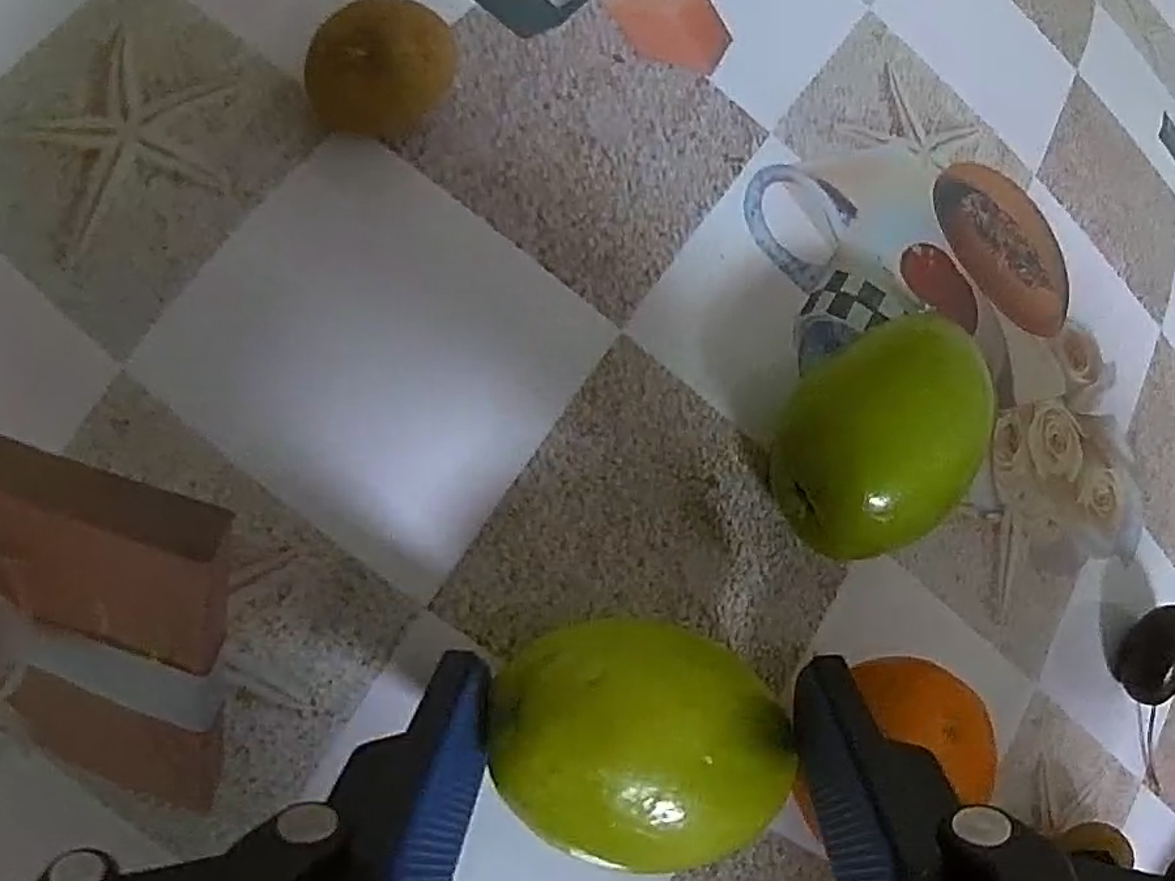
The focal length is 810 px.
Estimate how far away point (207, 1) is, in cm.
12.7
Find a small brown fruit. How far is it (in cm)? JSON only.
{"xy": [383, 62], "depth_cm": 11.8}
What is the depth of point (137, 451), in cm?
11.6
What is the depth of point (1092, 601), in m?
0.190
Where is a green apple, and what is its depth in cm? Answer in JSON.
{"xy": [884, 433], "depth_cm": 13.0}
